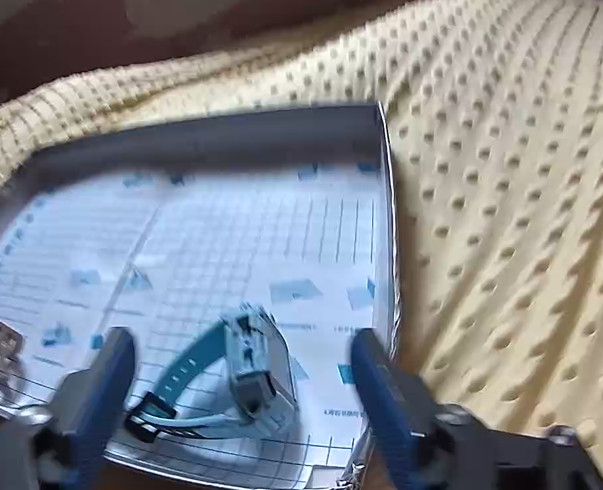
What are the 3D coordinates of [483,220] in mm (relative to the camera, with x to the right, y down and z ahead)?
(104, -13, 216)

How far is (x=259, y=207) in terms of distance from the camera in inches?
10.66

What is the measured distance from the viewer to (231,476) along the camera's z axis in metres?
0.157

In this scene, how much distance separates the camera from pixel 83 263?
0.864 ft

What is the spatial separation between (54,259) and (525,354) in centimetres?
31.1

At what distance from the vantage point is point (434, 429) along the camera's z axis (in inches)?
2.99

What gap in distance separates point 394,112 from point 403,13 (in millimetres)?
176

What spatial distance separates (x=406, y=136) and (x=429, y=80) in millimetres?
63

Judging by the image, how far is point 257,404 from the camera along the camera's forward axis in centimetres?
14.5

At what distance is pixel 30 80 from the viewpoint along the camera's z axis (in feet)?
3.443

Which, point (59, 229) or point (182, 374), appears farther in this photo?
point (59, 229)

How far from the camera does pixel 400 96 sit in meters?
0.301

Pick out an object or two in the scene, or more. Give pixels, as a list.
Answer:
- tray (389, 234)

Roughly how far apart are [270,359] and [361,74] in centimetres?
26.1

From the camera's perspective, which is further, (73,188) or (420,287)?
(73,188)

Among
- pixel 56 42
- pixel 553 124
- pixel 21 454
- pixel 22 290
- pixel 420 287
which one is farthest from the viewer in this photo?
pixel 56 42

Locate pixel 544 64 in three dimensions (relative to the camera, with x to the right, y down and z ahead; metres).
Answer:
(0.209, -0.145, 0.272)

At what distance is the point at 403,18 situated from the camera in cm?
36.7
